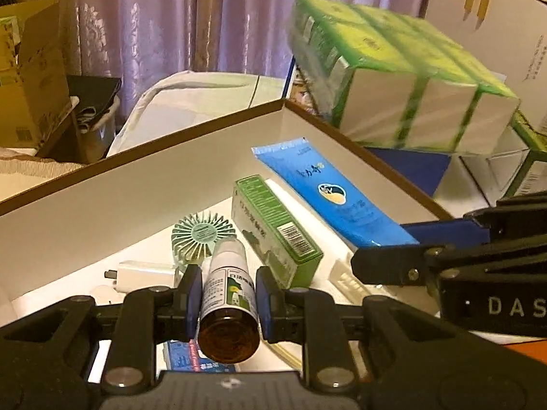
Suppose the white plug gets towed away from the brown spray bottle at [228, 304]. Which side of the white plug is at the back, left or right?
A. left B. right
B
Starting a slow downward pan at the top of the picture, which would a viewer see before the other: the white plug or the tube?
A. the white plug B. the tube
B
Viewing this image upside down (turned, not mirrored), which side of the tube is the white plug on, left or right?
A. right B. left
A
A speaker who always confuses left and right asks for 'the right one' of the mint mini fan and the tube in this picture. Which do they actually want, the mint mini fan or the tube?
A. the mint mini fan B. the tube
A
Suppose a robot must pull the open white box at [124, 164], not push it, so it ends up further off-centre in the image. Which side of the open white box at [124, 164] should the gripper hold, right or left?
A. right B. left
B
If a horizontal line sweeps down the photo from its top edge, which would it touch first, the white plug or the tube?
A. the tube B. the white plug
A
